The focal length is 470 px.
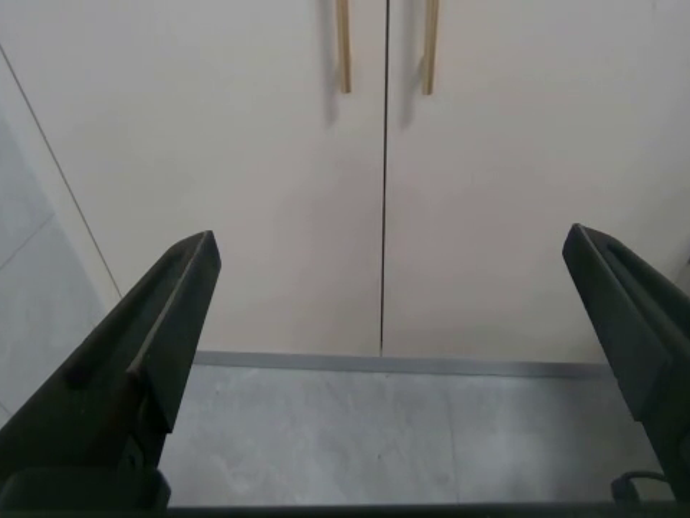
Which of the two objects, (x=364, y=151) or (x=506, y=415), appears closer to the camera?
(x=364, y=151)

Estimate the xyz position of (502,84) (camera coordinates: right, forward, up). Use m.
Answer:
(0.161, 0.469, 0.179)

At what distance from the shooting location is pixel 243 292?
68.3cm

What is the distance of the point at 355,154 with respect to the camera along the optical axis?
0.53 m

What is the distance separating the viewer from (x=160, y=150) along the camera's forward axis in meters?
0.55

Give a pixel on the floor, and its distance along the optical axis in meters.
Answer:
(374, 433), 0.770 meters

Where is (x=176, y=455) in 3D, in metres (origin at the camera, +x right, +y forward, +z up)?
(-0.278, 0.756, -0.323)

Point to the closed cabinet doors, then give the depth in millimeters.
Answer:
(505, 189), 545 millimeters

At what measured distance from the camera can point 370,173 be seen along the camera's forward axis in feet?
1.79

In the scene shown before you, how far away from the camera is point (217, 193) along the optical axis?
578 mm

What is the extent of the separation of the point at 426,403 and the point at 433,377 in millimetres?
56

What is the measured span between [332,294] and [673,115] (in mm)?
465

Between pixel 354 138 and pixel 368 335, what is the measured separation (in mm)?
331

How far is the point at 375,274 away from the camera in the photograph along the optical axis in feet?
2.12

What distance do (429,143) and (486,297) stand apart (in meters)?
0.26

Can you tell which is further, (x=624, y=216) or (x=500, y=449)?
(x=500, y=449)

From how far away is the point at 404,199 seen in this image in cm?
56.6

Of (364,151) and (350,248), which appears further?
(350,248)

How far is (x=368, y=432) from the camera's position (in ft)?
2.54
